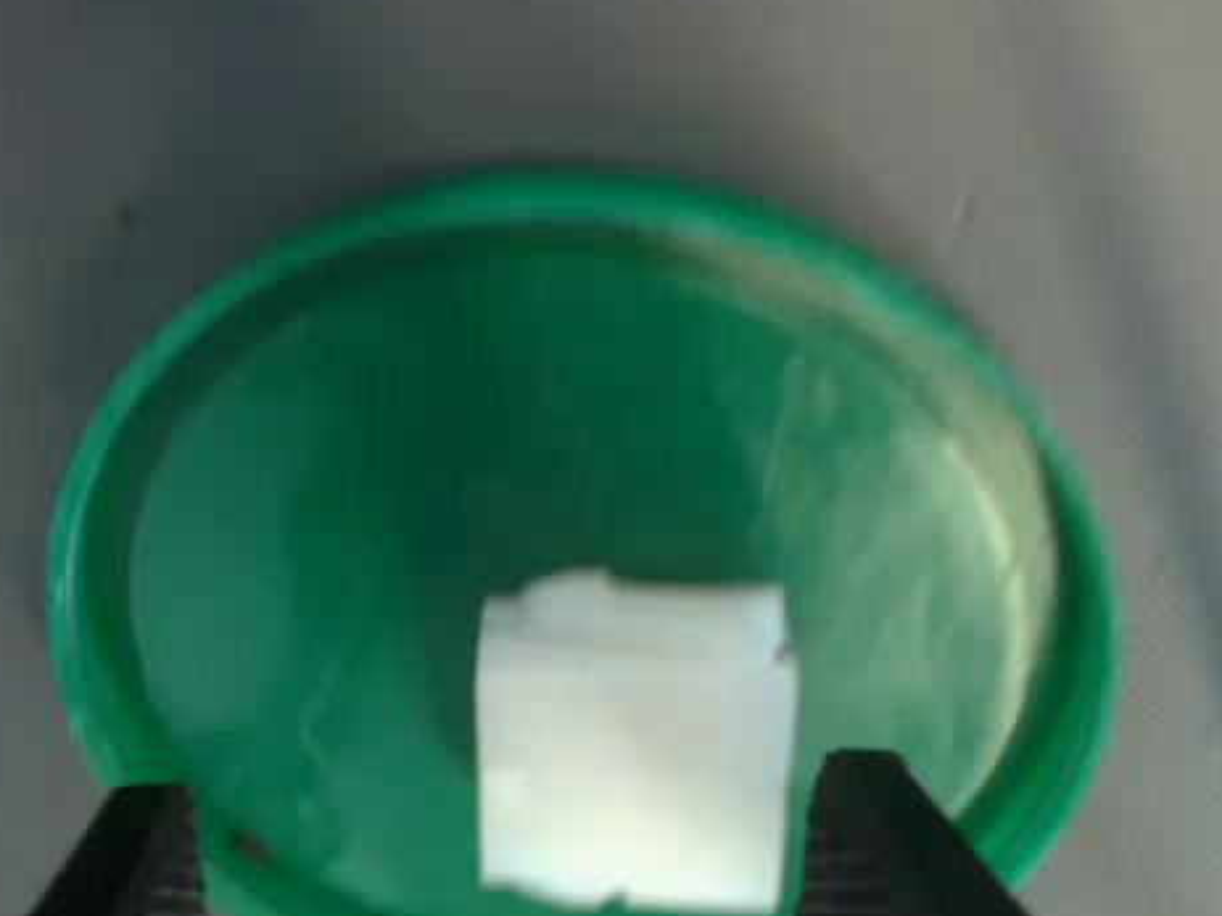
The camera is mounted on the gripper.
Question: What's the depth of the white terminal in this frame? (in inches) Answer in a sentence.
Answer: The estimated depth of the white terminal from the camera is 5.6 inches.

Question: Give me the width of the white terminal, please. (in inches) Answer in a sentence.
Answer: The breadth of the white terminal is about 1.1 inches.

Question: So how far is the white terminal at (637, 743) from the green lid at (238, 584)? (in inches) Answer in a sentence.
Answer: The actual distance between the white terminal and the green lid is close to 1.5 inches.

